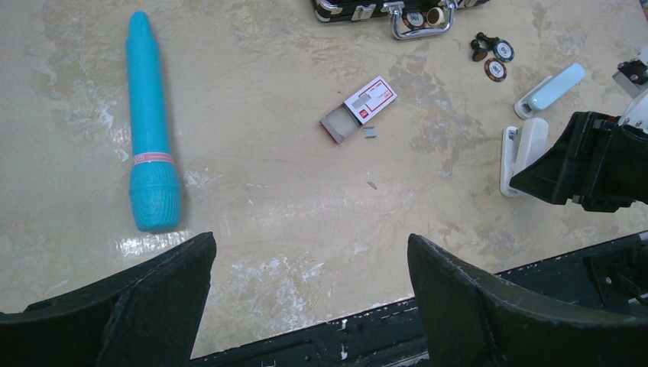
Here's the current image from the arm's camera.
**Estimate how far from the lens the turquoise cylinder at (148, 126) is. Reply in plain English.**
That's 31.3 centimeters.

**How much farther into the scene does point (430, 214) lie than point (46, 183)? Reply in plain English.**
It's 10.9 centimeters farther away.

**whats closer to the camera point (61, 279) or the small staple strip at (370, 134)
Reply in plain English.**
Looks like point (61, 279).

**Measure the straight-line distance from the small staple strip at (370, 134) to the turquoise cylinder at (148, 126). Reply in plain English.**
24.9 centimeters

